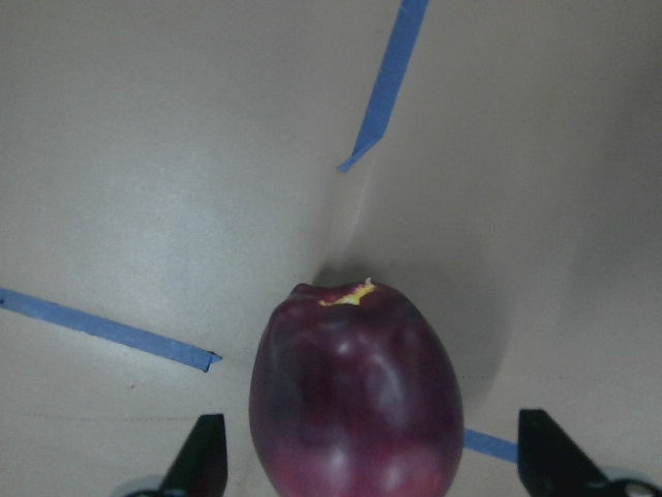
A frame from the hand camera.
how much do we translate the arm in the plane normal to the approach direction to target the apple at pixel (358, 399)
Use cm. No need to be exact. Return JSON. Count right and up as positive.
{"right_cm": 0, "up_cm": 1}

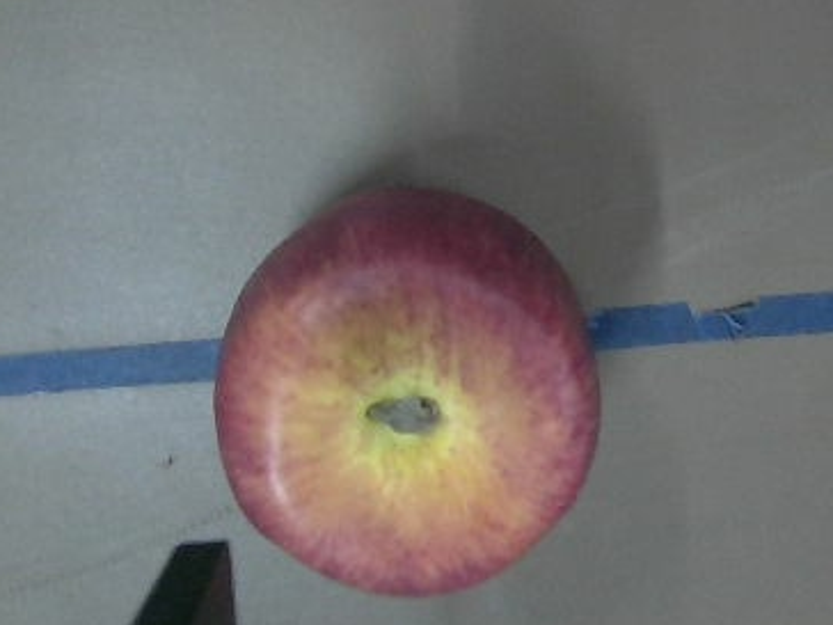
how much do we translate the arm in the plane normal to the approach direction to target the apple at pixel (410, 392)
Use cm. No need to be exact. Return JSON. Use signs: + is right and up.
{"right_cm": -2, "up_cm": 2}

